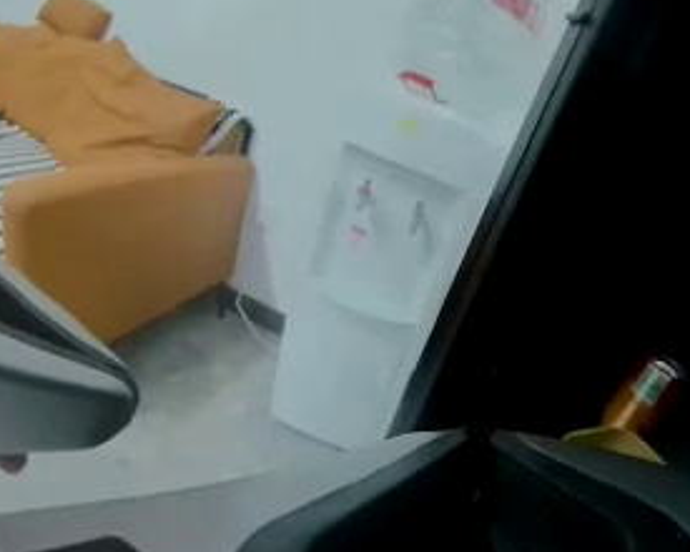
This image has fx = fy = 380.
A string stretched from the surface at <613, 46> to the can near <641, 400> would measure 33.0 centimeters.
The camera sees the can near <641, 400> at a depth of 28.9 centimeters.
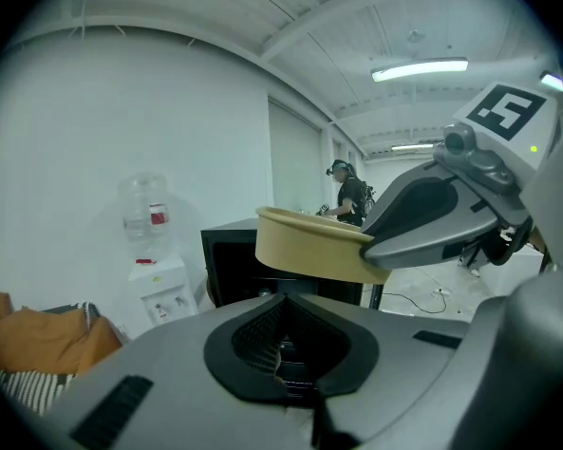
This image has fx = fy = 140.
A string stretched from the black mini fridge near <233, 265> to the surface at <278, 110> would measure 214.7 centimeters.
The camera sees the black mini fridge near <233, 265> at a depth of 42.8 centimeters.
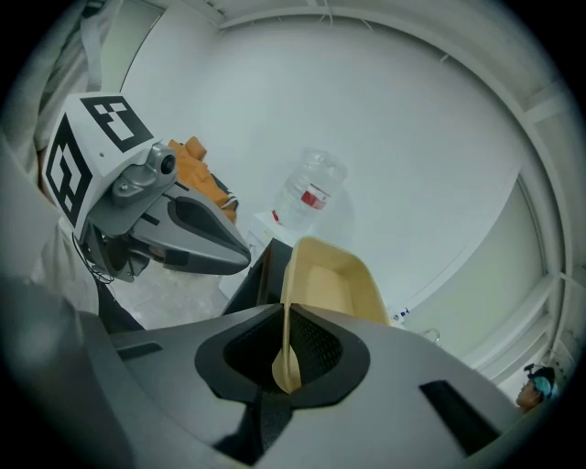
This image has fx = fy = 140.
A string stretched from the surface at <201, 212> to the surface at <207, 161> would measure 161.8 centimeters.
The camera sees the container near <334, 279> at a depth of 18.0 centimeters.
